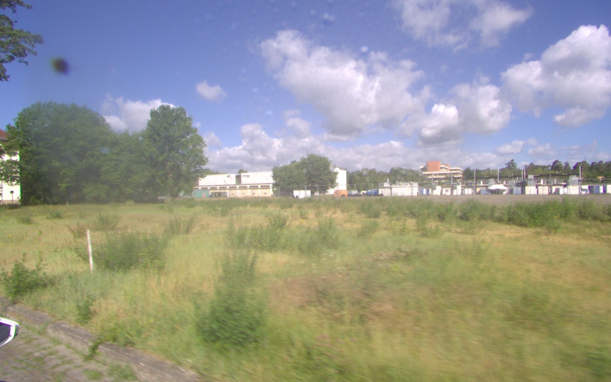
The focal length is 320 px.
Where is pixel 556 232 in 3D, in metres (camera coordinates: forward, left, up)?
(9.44, -7.33, -1.16)

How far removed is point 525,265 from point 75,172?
50.3 m

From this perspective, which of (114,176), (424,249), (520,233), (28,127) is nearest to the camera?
(424,249)

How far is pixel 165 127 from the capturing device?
35.8 m

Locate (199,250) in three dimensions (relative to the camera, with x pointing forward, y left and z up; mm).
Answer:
(8042, 2620, -1420)

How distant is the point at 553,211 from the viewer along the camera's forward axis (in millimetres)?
11471

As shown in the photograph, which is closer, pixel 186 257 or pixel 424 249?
pixel 186 257

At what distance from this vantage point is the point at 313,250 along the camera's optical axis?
6864 millimetres

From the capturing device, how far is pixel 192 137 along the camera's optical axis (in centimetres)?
3793

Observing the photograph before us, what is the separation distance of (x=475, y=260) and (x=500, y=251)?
4.15ft

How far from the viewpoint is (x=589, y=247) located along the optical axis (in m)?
7.63

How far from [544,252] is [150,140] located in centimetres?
3698

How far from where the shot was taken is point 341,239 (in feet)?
29.2

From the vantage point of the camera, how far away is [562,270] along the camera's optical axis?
5.97 m

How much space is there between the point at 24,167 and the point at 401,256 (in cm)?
7113

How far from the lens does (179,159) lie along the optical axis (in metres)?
43.2

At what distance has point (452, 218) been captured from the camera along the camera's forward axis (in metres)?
12.9

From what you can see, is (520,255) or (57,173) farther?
(57,173)

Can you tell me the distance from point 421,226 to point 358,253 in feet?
14.4

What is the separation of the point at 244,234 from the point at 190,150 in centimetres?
3129

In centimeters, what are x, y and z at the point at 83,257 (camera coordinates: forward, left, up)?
(627, 429, -123)

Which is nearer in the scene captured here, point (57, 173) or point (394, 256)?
point (394, 256)

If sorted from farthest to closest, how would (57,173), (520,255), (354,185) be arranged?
(57,173), (354,185), (520,255)
